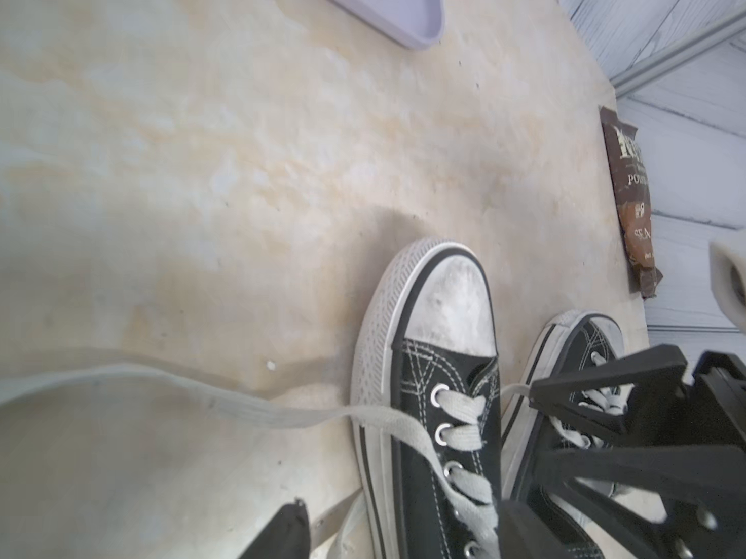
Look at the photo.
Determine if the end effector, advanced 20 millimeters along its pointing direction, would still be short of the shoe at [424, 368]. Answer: Yes.
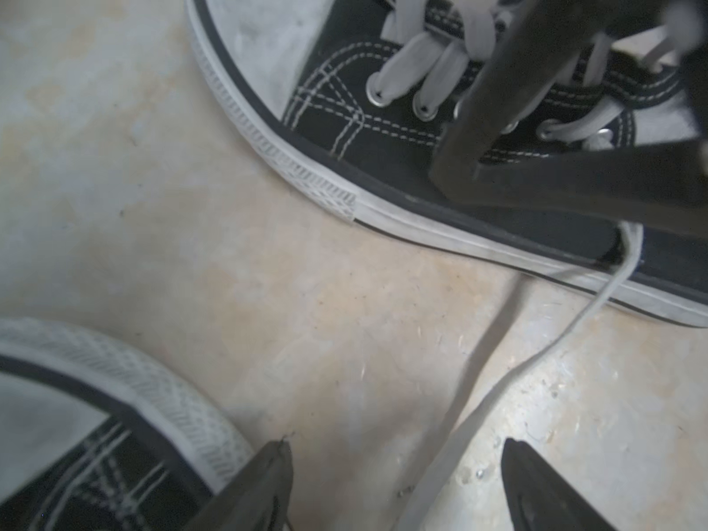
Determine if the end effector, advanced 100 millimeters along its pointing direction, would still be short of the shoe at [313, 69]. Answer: No.
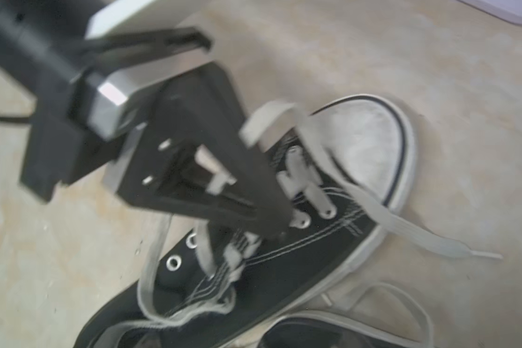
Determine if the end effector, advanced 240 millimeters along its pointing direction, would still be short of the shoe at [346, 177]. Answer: No.
